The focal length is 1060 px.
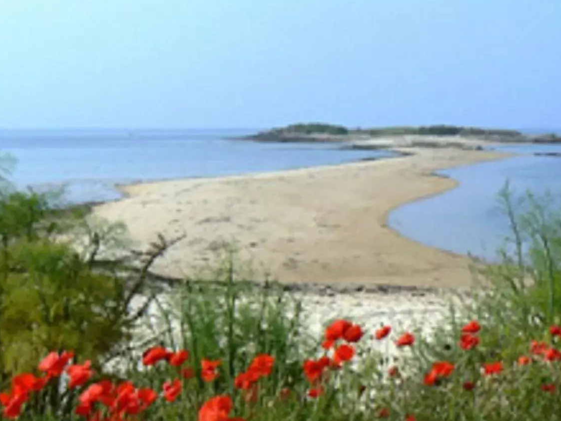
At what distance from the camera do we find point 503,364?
19.4 feet

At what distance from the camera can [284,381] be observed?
5.79 metres

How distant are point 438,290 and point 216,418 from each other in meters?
12.3

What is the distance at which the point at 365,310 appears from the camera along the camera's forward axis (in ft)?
39.7

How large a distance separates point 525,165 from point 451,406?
157 feet

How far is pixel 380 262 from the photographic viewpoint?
18.2 metres

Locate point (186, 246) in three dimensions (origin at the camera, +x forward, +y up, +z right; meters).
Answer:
(20.05, -0.67, -1.77)

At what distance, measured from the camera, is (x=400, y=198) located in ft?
98.0

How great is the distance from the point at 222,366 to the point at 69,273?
1011mm

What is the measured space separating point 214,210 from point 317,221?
3.06m

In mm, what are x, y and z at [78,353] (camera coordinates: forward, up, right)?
(5478, -729, -1030)

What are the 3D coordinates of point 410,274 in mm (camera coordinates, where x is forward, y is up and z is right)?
(16995, -1026, 2091)

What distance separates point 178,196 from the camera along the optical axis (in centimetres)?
2972

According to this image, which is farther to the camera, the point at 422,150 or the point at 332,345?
the point at 422,150

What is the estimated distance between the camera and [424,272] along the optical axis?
17.1 m

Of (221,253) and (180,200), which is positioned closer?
(221,253)

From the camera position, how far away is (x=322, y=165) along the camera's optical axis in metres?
49.0

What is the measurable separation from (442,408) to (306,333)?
2.04m

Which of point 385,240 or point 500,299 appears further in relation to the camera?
point 385,240

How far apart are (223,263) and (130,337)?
52.7 inches

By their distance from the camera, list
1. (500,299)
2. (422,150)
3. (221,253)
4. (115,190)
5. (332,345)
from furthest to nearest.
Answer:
(422,150), (115,190), (221,253), (500,299), (332,345)

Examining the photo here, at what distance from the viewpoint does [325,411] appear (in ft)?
16.0

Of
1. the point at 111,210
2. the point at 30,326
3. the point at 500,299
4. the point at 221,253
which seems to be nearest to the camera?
the point at 30,326
